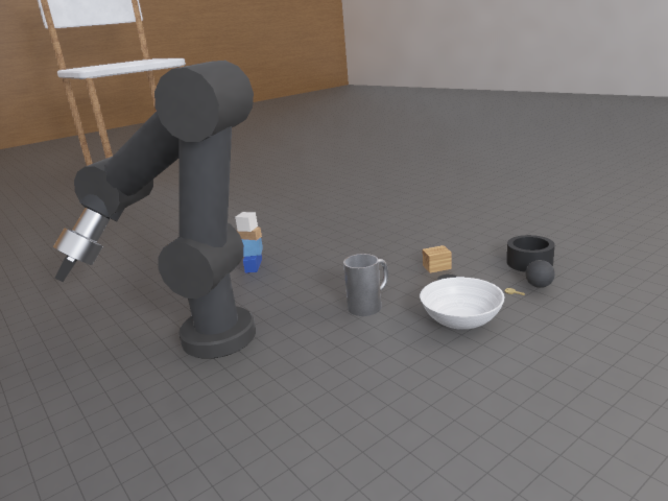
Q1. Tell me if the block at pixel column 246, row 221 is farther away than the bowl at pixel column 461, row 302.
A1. yep

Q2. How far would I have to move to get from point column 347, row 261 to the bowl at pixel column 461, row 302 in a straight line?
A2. 24 cm

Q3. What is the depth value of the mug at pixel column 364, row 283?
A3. 103 cm

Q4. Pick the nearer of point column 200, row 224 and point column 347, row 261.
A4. point column 200, row 224

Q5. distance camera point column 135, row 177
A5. 101 cm

